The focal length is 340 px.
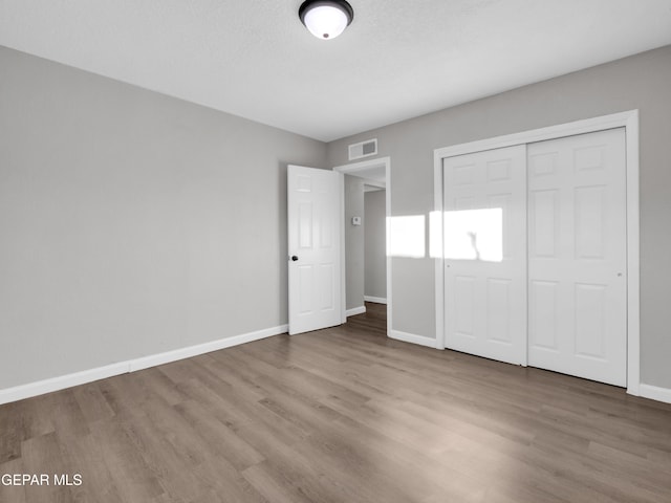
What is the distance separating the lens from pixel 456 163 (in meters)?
3.64

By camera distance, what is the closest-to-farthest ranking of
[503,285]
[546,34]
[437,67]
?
[546,34], [437,67], [503,285]

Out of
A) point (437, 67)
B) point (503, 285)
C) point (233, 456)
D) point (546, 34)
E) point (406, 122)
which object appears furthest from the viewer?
point (406, 122)

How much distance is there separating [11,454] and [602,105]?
15.5 feet

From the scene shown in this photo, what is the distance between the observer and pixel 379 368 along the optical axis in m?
3.21

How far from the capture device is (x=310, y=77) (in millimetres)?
3006

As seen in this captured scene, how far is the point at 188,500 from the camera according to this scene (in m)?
1.57

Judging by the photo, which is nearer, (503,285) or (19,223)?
(19,223)

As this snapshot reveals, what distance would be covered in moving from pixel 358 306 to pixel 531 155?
344cm

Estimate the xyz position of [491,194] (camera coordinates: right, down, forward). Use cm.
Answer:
(157, -58, 341)

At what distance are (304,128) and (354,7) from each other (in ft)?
7.63

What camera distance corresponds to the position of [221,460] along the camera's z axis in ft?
6.07

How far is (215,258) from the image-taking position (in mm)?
3760

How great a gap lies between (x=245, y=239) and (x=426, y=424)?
279 centimetres

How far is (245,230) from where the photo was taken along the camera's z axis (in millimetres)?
4039

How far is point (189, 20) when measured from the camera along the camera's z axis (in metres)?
2.23

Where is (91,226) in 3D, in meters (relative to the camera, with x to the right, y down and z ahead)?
(-2.10, -0.21, 2.92)

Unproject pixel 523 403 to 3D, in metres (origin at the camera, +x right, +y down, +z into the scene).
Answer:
(1.38, 1.12, 2.48)

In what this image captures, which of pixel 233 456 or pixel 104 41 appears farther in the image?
pixel 104 41

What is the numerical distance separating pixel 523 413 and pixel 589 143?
227cm

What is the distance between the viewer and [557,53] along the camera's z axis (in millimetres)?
2613

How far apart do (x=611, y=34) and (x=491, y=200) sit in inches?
58.8

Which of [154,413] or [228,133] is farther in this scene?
[228,133]
